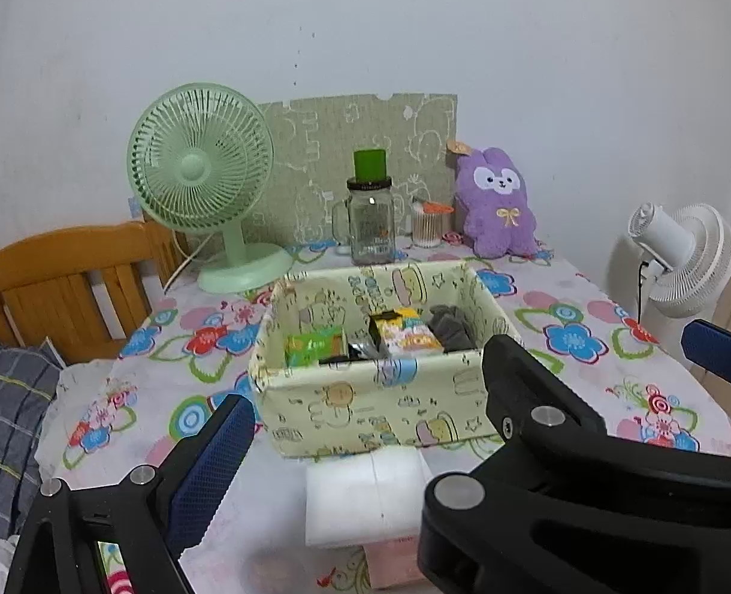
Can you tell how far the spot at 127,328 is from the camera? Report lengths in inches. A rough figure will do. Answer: 29 inches
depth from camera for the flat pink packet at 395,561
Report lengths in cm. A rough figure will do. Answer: 19 centimeters
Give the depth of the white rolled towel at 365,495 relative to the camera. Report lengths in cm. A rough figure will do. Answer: 22 centimeters
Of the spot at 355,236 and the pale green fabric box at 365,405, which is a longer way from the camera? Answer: the spot at 355,236
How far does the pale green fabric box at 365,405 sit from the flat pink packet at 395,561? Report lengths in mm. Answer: 112 millimeters
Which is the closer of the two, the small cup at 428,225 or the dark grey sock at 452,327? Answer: the dark grey sock
